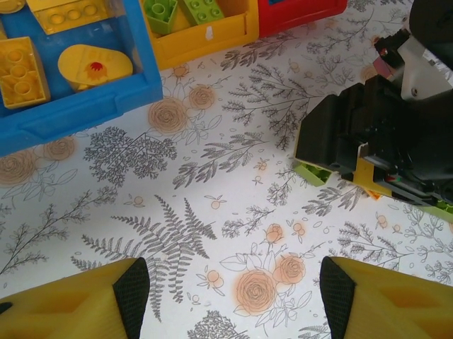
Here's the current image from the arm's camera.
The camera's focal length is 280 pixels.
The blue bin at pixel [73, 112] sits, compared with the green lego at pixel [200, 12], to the left in the photo.
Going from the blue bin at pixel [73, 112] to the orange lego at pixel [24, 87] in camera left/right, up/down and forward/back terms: 5.8 cm left, 2.7 cm up and 2.5 cm forward.
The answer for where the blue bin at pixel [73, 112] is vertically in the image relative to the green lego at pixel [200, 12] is down.
